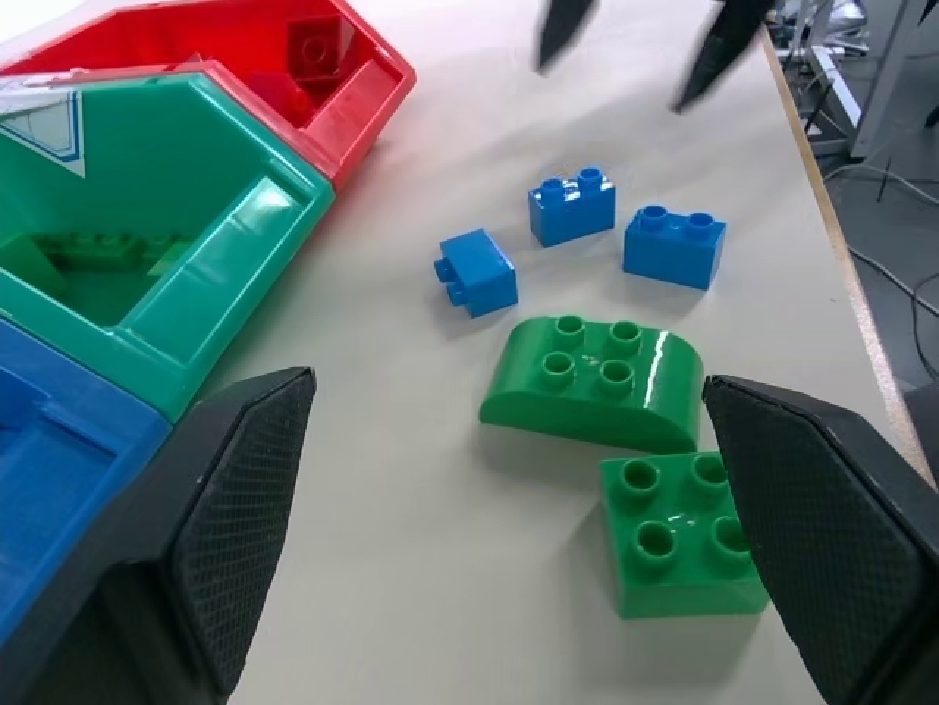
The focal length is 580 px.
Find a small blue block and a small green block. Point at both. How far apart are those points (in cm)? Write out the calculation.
Small blue block: pixel (672, 248), depth: about 21.0 cm
Small green block: pixel (682, 561), depth: about 12.5 cm
Difference across the image: about 8.9 cm
Depth difference = 21.0 - 12.5 = 8.5 cm
Distance = sqrt(difference across the image^2 + depth difference^2) = sqrt(8.9^2 + 8.5^2) = 12.3 cm
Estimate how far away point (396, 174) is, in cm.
31.6
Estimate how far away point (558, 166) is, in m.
0.289
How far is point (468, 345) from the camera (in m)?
0.215
